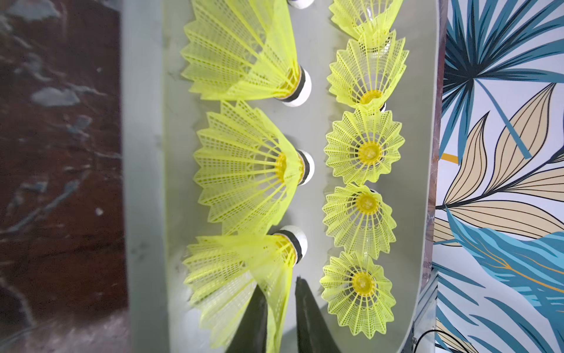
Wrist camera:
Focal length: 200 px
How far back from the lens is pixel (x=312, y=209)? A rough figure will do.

183 millimetres

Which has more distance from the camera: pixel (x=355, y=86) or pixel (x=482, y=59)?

Pixel (x=482, y=59)

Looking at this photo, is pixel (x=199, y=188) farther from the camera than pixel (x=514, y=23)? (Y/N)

N

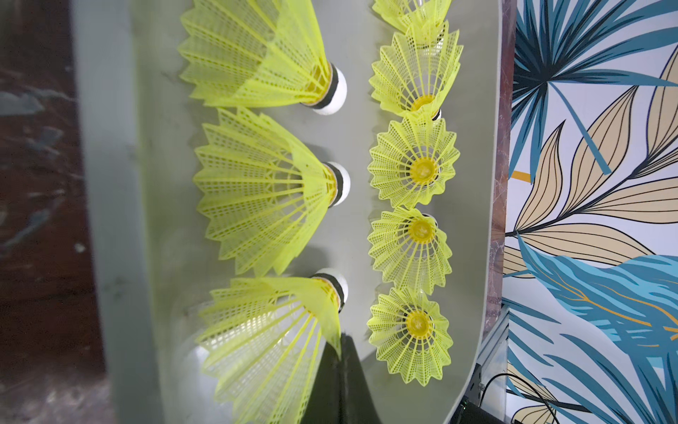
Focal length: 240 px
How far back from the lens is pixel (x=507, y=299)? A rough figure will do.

564 millimetres

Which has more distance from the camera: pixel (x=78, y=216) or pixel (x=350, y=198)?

Pixel (x=350, y=198)

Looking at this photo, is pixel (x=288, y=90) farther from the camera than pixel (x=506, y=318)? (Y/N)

N

